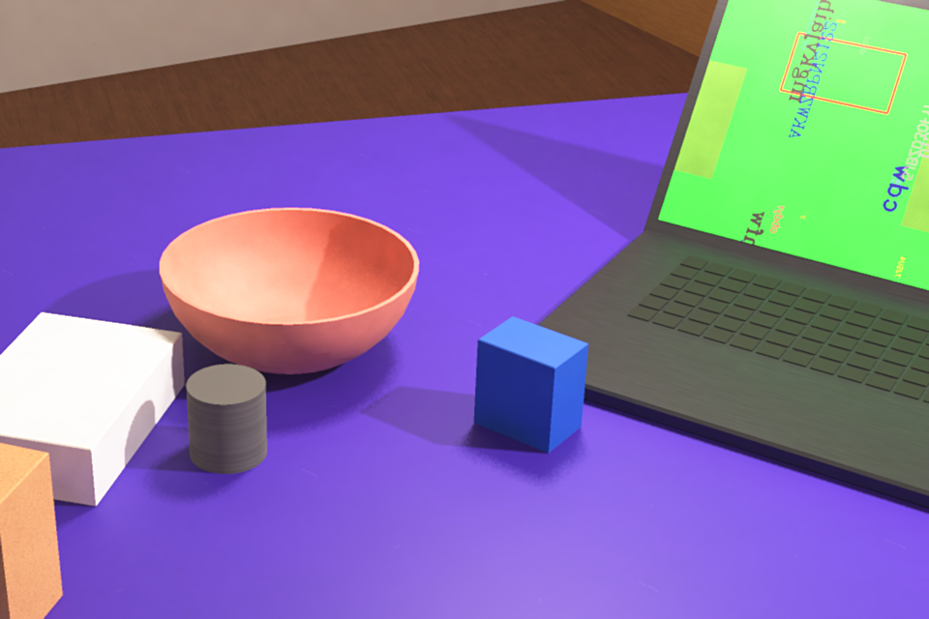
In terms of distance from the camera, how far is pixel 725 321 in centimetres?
113.7

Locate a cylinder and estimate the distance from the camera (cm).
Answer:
(226, 418), 95.4 cm

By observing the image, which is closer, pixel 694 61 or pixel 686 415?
pixel 686 415

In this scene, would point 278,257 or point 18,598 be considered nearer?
point 18,598

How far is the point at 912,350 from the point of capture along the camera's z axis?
1111mm

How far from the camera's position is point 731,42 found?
1.267m

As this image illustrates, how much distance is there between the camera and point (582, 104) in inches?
60.26

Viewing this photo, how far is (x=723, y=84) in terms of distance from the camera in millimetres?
1263

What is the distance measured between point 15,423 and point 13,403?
0.072 ft

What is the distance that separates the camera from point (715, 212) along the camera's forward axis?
1.247m

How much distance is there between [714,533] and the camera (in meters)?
0.938

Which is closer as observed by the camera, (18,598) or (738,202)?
(18,598)

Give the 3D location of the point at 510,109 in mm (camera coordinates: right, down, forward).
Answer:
(43, -185, 1512)

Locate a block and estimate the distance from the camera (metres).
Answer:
[530,383], 0.991 metres

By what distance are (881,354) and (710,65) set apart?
11.40 inches

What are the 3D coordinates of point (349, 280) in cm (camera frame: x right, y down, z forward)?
(-8.1, -2.1, 114.9)

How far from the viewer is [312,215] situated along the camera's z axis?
1.154 metres

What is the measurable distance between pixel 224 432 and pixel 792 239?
0.482 metres

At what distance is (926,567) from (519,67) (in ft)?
10.432
